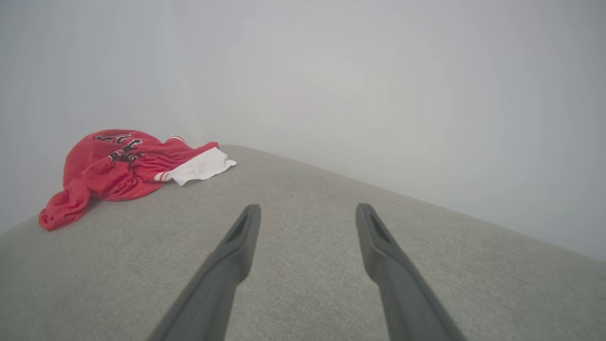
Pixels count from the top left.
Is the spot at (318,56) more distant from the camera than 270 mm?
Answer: yes
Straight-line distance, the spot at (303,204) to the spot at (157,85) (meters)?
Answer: Roughly 0.840 m.
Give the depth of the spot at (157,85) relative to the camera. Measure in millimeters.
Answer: 880 mm or so.
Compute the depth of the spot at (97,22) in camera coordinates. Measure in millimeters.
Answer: The spot at (97,22) sits about 687 mm away.
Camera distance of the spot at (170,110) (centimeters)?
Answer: Depth: 93.0 cm.
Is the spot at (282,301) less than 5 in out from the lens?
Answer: no
